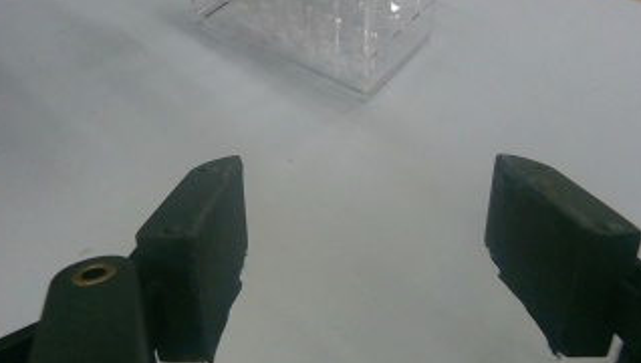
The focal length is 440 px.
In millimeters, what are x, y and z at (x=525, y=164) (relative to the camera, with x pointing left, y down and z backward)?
(-44, -4, -93)

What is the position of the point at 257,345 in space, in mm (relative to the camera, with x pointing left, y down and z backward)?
(27, 70, -186)

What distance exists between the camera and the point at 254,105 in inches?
10.88

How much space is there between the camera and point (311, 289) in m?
0.201

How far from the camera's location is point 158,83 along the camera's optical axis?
0.293 m

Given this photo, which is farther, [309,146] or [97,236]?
[309,146]

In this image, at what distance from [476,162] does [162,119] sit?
188 millimetres

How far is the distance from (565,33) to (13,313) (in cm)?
37.3

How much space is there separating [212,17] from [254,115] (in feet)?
0.367

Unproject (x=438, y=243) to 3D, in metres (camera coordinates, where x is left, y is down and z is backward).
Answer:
(-0.058, 0.030, -0.213)

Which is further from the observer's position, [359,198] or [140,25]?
[140,25]

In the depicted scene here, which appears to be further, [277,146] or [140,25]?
[140,25]

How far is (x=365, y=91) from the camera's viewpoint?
0.274 metres

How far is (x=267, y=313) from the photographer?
0.195 metres

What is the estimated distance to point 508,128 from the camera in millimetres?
257

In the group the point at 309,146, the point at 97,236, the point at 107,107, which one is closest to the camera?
the point at 97,236

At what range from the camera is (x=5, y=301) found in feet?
0.666

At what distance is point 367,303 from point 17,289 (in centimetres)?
16.3

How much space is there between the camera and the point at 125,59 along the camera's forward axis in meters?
0.309

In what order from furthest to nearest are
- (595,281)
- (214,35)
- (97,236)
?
(214,35), (97,236), (595,281)

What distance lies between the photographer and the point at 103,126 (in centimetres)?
27.0

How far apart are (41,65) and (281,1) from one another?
0.575ft

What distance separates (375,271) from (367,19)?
0.437 feet
